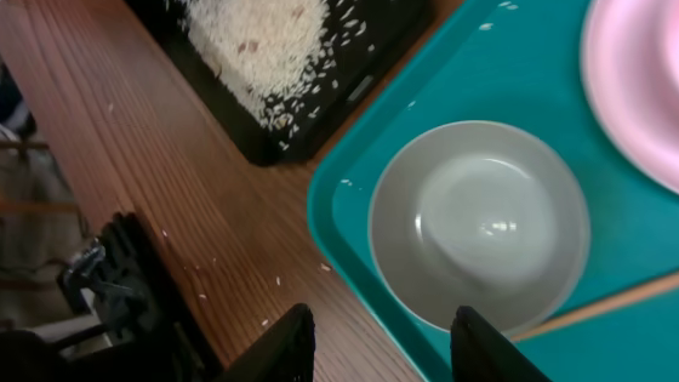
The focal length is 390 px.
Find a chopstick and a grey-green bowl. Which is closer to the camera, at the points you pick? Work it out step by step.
Chopstick: at (675, 277), depth ≈ 22.0 cm
Grey-green bowl: at (479, 227), depth ≈ 26.1 cm
Compare the depths: 22.0 < 26.1
Closer: chopstick
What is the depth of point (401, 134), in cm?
28.8
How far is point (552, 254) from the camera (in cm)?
24.0
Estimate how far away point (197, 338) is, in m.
0.343
